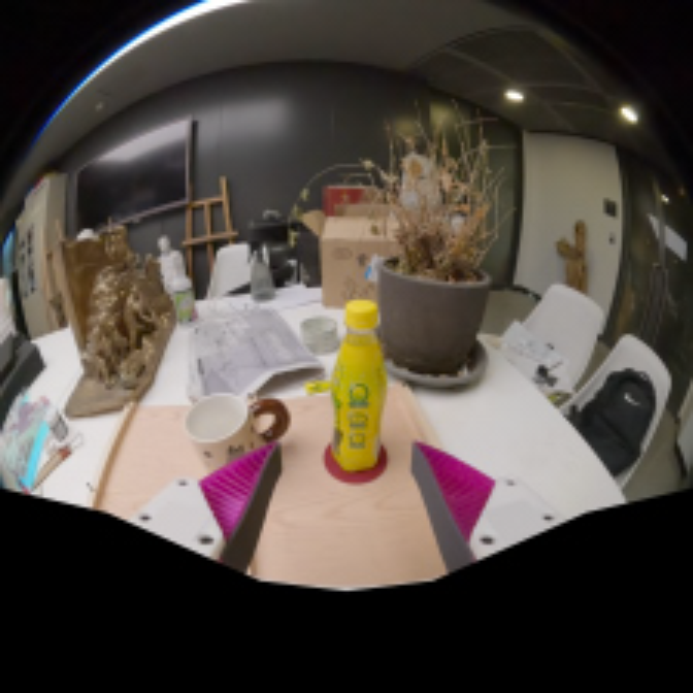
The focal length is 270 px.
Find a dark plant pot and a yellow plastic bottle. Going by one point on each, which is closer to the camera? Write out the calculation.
Dark plant pot: at (428, 326), depth ≈ 45.3 cm
Yellow plastic bottle: at (360, 378), depth ≈ 26.4 cm
Depths: 26.4 < 45.3
Closer to the camera: yellow plastic bottle
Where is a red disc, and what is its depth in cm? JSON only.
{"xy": [351, 477], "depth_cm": 33.2}
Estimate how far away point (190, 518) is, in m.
0.070
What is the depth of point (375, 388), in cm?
27.2
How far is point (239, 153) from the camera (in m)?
1.749
